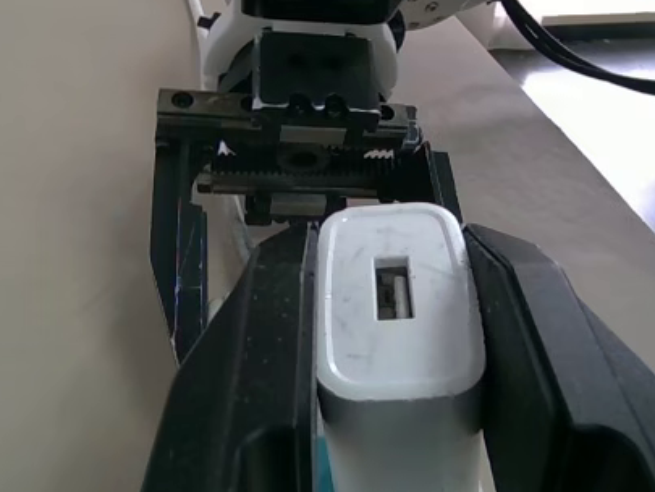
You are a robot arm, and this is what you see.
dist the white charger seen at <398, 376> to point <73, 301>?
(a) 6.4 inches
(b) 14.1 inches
(a) 6.4 inches
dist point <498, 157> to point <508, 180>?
0.6 inches
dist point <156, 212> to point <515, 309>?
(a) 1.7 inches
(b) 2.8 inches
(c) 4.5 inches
(c) 4.5 inches
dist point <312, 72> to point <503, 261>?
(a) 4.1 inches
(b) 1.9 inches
(a) 4.1 inches
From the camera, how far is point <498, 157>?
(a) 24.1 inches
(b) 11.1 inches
(b) 11.1 inches
